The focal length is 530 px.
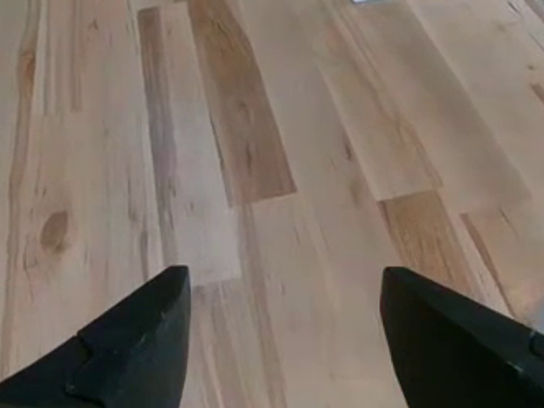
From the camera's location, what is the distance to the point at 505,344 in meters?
0.073

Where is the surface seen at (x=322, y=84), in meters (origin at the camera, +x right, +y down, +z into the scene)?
(0.037, -0.088, 0.396)

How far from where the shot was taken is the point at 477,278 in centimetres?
29.8

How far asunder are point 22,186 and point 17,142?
0.044m

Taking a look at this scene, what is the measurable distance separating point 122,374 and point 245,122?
0.324m

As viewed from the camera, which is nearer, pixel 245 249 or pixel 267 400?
pixel 267 400

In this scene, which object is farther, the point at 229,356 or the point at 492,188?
the point at 492,188

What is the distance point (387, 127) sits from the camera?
1.207 ft

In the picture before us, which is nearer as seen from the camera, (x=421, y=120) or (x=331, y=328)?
(x=331, y=328)

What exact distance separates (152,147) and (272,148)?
0.276ft

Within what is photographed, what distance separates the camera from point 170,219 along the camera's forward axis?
0.332 m

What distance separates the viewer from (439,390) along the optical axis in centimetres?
8.4

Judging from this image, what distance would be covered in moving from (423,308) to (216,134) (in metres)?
0.299

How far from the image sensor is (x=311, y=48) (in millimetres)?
421

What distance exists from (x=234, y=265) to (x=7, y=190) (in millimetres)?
170

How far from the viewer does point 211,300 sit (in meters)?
0.298

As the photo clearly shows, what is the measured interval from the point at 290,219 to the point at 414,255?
0.076 m

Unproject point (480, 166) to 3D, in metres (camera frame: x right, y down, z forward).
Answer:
(0.132, -0.024, 0.344)

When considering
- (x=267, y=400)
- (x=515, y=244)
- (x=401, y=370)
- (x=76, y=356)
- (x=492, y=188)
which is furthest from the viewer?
(x=492, y=188)

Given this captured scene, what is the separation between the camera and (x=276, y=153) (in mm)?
359

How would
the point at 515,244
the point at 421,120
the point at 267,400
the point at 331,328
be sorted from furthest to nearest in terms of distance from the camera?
the point at 421,120 > the point at 515,244 > the point at 331,328 > the point at 267,400

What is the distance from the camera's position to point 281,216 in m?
0.329

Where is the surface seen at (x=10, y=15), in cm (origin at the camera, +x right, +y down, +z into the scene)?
(-24.1, -17.4, 47.6)
